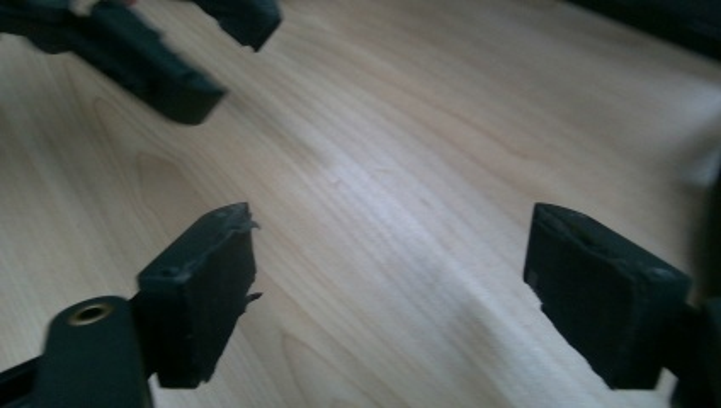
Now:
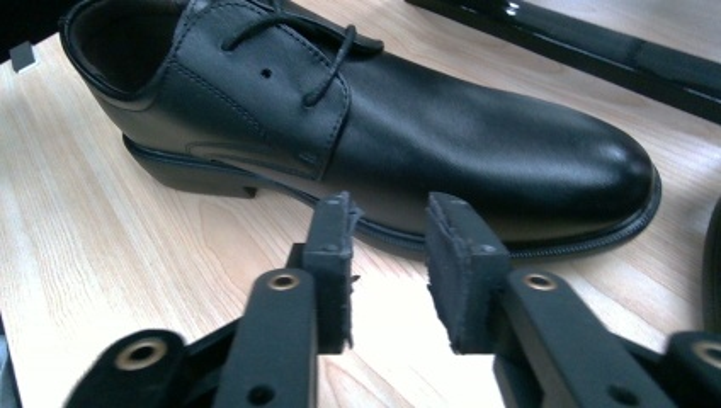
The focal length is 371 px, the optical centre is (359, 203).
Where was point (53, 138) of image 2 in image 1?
out of view
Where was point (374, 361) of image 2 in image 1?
[338, 331]
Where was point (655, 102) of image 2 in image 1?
[653, 43]
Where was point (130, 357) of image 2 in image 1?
on the gripper
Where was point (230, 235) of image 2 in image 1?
[172, 191]
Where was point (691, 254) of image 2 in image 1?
[687, 207]
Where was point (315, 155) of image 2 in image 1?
moved
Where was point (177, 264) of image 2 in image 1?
[110, 225]
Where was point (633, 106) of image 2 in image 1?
[629, 46]
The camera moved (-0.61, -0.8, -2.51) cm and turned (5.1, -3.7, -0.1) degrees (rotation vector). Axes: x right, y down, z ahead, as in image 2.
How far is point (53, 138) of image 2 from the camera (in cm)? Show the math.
In image 1: out of view, so can't triangulate
Estimated depth: about 29.3 cm
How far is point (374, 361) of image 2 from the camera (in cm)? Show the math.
In image 1: (338, 331)
Lens distortion: small
Corrected for the turn = (338, 331) rotated by (-5.1, 3.7, 0.1) degrees = (361, 369)
Shift in x = 361 - 374 = -13 px
Pixels from centre = 361 - 359 = 2 px
Depth = (focal length * move right - pixels from centre * move ahead) / shift = (371 * (-0.61) - 2 * (-2.51)) / (-13) = (-226.31 - (-5.02)) / (-13) = -221.29 / (-13) = 17.0 cm
